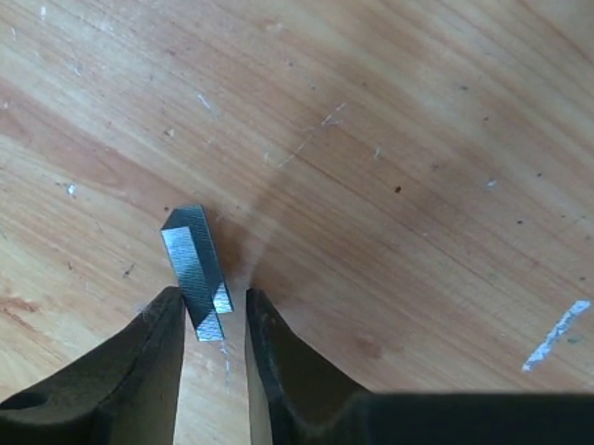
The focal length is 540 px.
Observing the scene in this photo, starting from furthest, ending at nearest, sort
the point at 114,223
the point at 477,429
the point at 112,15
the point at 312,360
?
the point at 114,223 > the point at 112,15 > the point at 312,360 > the point at 477,429

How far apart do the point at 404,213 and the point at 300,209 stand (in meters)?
0.025

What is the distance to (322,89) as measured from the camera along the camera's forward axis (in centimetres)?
12.1

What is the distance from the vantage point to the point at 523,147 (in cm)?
12.3

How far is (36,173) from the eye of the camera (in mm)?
137

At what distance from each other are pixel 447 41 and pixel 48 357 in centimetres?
15.1

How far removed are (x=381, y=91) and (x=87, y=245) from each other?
9.0cm

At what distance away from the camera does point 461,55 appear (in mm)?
115

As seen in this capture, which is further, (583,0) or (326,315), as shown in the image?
(326,315)

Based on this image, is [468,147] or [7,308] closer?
[468,147]

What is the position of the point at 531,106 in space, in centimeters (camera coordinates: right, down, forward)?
(4.9, -2.5, 11.9)

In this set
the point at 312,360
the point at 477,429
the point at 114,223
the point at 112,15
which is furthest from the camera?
the point at 114,223

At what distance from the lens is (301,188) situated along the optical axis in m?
0.133

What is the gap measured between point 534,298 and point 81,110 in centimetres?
12.3

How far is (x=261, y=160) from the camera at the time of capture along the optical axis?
130 millimetres

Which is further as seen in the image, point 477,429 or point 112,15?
point 112,15

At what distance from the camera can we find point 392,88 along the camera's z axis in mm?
120

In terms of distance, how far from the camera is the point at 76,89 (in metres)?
0.126

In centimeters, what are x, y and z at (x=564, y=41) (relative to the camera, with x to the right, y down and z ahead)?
(5.3, -3.6, 11.3)

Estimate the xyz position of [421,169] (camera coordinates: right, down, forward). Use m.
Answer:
(0.028, -0.012, 0.128)

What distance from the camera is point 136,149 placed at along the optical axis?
5.18 inches

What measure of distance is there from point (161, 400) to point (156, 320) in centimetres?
1.7

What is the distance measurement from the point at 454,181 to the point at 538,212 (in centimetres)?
2.1
